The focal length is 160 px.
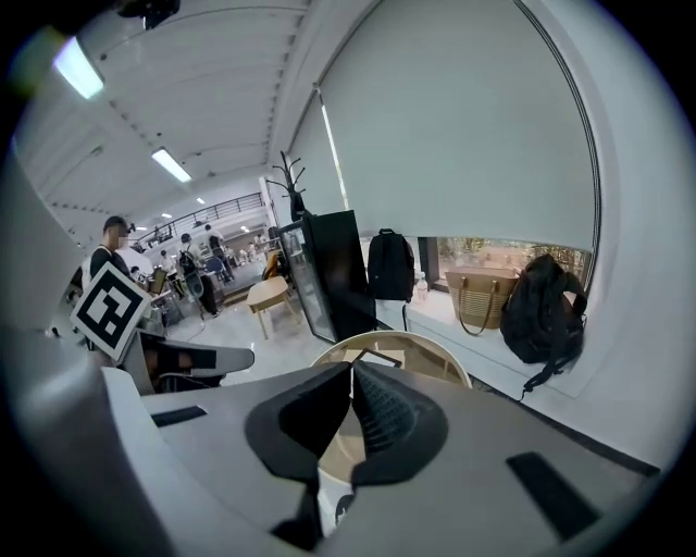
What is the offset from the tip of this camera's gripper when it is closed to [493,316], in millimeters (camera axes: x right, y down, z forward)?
(669, 114, 508)

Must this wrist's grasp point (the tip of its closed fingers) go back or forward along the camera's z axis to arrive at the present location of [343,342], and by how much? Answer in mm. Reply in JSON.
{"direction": "forward", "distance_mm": 668}

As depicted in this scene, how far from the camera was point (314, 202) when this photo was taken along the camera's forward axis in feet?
7.86

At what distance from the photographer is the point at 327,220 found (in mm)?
1117

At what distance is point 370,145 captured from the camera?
1.07m

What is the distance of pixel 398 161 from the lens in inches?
36.68

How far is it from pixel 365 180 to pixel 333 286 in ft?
3.10

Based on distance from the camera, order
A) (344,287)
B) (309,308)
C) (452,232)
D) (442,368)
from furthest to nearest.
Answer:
1. (309,308)
2. (344,287)
3. (452,232)
4. (442,368)

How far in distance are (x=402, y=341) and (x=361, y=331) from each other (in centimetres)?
79.8

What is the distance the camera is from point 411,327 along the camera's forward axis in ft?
3.56

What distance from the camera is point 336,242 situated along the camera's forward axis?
3.896 ft

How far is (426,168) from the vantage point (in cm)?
79.2

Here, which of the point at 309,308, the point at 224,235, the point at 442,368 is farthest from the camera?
the point at 224,235

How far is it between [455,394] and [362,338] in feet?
2.49

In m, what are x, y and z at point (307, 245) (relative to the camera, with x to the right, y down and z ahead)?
(-0.303, -0.243, 1.106)

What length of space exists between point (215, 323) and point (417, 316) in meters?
3.40

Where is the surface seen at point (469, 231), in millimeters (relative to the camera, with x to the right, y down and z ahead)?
(619, -257, 733)

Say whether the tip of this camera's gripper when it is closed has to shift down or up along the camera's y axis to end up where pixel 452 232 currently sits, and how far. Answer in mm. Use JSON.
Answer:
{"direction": "up", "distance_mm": 323}

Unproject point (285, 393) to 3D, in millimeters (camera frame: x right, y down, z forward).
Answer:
(-30, 52, 63)

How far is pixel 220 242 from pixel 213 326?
226.9 cm

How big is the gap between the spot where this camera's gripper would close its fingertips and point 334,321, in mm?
1230

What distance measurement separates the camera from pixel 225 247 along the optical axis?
3.62m

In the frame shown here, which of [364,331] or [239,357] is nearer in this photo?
[239,357]

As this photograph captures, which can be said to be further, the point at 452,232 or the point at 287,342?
the point at 287,342

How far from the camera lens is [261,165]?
3.43 metres

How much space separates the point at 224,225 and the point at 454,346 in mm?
5005

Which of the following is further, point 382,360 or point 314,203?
point 314,203
